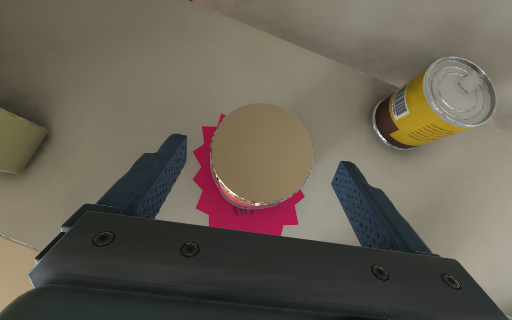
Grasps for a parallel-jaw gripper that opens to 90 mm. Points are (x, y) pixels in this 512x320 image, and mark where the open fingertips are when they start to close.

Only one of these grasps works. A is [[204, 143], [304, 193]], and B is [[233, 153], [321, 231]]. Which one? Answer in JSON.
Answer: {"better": "A", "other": "finger_hits_object"}

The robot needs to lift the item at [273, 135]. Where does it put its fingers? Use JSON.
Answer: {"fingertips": [[208, 133], [308, 189]]}

